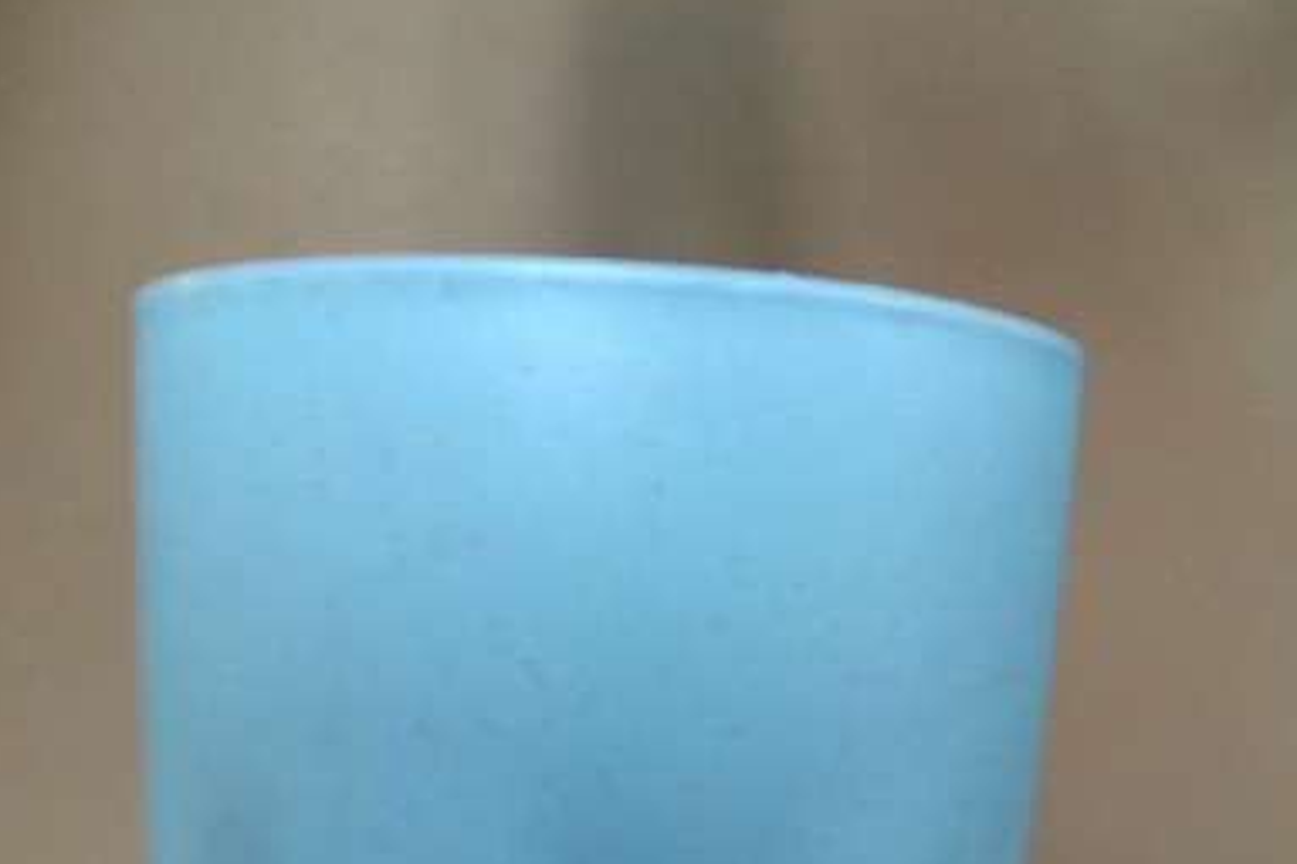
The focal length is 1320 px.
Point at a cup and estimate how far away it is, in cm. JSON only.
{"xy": [597, 604], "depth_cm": 7.9}
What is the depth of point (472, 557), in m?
0.078
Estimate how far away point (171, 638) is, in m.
0.090
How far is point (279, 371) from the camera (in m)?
0.079
